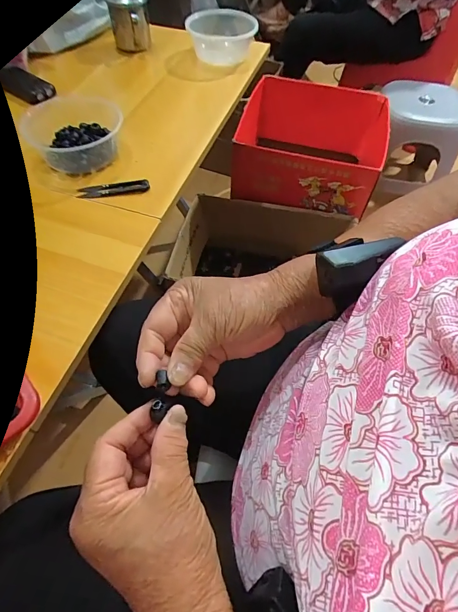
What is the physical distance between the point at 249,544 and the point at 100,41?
87.7 cm

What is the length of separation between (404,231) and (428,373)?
160 mm

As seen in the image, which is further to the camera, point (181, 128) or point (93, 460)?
point (181, 128)

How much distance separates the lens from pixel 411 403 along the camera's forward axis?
0.537 ft

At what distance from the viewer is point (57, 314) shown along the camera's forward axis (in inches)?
15.78

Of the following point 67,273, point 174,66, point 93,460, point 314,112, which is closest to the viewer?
point 93,460

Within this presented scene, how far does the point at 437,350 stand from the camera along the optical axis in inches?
6.28

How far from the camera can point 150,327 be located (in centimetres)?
26.3

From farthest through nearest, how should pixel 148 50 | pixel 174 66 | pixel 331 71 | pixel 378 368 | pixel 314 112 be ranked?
pixel 331 71
pixel 314 112
pixel 148 50
pixel 174 66
pixel 378 368

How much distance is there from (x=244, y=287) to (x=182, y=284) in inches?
1.94

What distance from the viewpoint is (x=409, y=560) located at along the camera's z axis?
132mm

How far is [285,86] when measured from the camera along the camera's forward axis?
3.248 ft

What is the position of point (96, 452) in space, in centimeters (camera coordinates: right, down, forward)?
(-8.4, 9.3, 22.3)

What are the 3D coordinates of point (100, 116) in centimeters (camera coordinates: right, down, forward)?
(-21.7, -32.0, 59.8)

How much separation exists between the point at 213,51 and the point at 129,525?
2.745ft

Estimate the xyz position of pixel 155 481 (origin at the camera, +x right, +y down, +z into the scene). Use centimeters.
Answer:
(-4.5, 10.6, 21.5)

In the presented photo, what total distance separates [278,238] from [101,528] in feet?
2.987

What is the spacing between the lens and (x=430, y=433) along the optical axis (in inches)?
6.09

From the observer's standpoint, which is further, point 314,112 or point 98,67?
point 314,112

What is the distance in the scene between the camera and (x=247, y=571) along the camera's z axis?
261mm

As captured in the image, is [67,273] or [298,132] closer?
[67,273]

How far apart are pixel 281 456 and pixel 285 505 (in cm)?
2.9

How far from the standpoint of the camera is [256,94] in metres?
0.997
